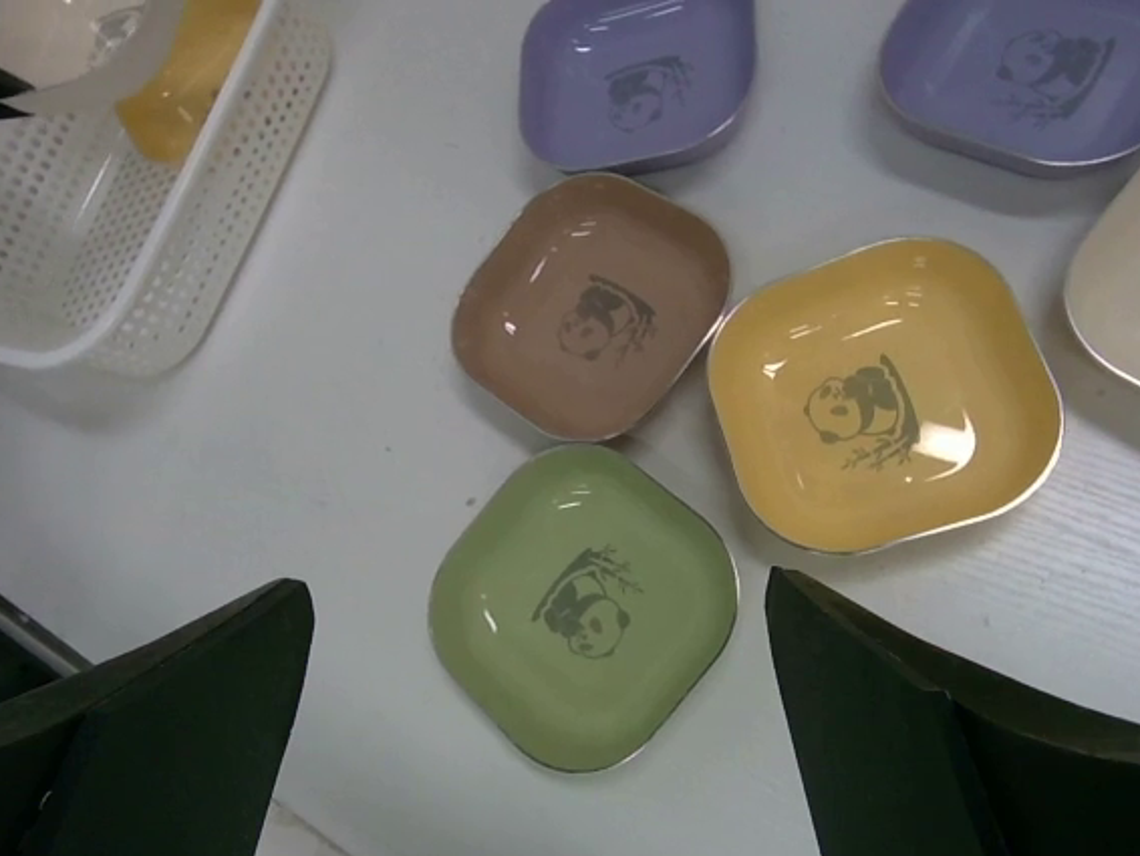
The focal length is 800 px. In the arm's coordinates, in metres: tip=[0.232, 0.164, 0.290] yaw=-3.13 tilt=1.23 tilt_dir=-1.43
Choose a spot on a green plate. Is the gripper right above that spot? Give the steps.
Green plate: at (583, 609)
Spot straight below the gripper: (747, 694)
Gap right in the picture ≈ -0.080 m
Gap up in the picture ≈ 0.047 m
Picture right, in the arm's axes = (cos(yaw), sin(yaw)) = (cos(-3.13), sin(-3.13)) = (-1.000, -0.012)
Picture up, in the arm's axes = (-sin(yaw), cos(yaw)) = (0.012, -1.000)
Move = gap right × picture right + gap up × picture up = -0.080 × (-1.000, -0.012) + 0.047 × (0.012, -1.000) = (0.081, -0.046) m
Goal = tip + move = (0.232, 0.164) + (0.081, -0.046) = (0.313, 0.118) m
Length of the move = √(0.081² + (-0.046)²) = 0.093 m
Lined up (within 0.02 m)? 0.093 ≥ 0.02, so no
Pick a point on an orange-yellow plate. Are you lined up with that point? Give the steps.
Orange-yellow plate: at (881, 387)
Spot straight below the gripper: (747, 694)
Gap right in the picture ≈ 0.080 m
Gap up in the picture ≈ 0.145 m
Picture right, in the arm's axes = (cos(yaw), sin(yaw)) = (cos(-3.13), sin(-3.13)) = (-1.000, -0.012)
Picture up, in the arm's axes = (-sin(yaw), cos(yaw)) = (0.012, -1.000)
Move = gap right × picture right + gap up × picture up = 0.080 × (-1.000, -0.012) + 0.145 × (0.012, -1.000) = (-0.078, -0.146) m
Goal = tip + move = (0.232, 0.164) + (-0.078, -0.146) = (0.154, 0.018) m
Length of the move = √((-0.078)² + (-0.146)²) = 0.166 m
Lined up (within 0.02 m)? 0.166 ≥ 0.02, so no
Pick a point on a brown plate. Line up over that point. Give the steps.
Brown plate: at (599, 293)
Spot straight below the gripper: (747, 694)
Gap right in the picture ≈ -0.065 m
Gap up in the picture ≈ 0.230 m
Picture right, in the arm's axes = (cos(yaw), sin(yaw)) = (cos(-3.13), sin(-3.13)) = (-1.000, -0.012)
Picture up, in the arm's axes = (-sin(yaw), cos(yaw)) = (0.012, -1.000)
Move = gap right × picture right + gap up × picture up = -0.065 × (-1.000, -0.012) + 0.230 × (0.012, -1.000) = (0.068, -0.229) m
Goal = tip + move = (0.232, 0.164) + (0.068, -0.229) = (0.300, -0.065) m
Length of the move = √(0.068² + (-0.229)²) = 0.239 m
Lined up already (within 0.02 m)? 0.239 ≥ 0.02, so no
